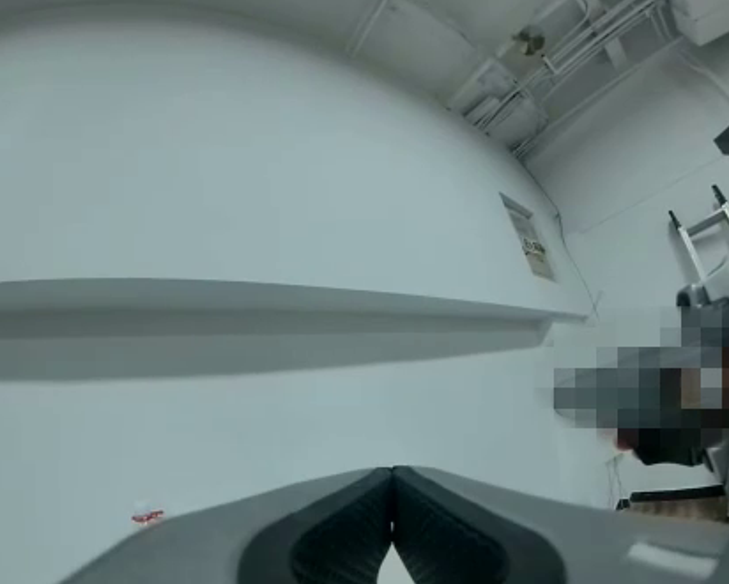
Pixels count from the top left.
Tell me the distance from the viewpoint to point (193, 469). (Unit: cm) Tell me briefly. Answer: Estimated at 42.7 centimeters.
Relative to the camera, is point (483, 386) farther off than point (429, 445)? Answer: Yes
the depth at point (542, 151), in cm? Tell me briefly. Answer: Estimated at 205.6 centimeters.
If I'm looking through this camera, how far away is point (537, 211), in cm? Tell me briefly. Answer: Roughly 174.8 centimeters from the viewpoint.
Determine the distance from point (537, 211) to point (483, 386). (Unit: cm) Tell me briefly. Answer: Estimated: 152.5 centimeters.
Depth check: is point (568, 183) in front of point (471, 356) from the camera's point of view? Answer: No
